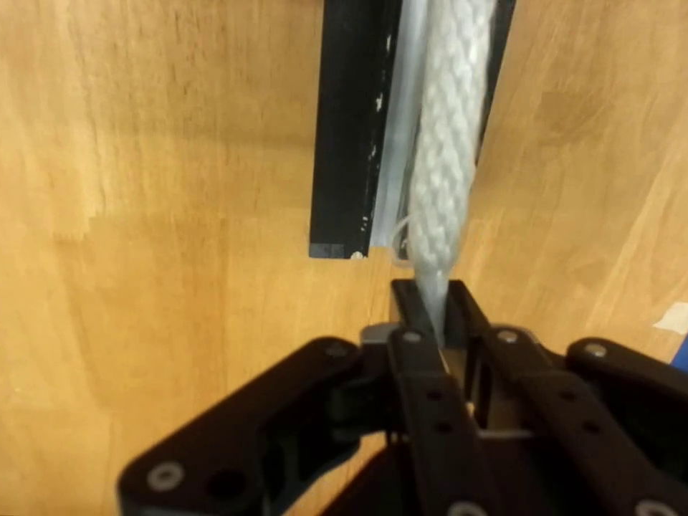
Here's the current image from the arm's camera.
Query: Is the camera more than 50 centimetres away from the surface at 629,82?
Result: no
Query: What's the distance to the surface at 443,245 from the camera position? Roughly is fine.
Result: around 15 centimetres
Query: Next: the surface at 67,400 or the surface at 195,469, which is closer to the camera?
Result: the surface at 195,469
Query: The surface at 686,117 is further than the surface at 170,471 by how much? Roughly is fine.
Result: around 19 centimetres
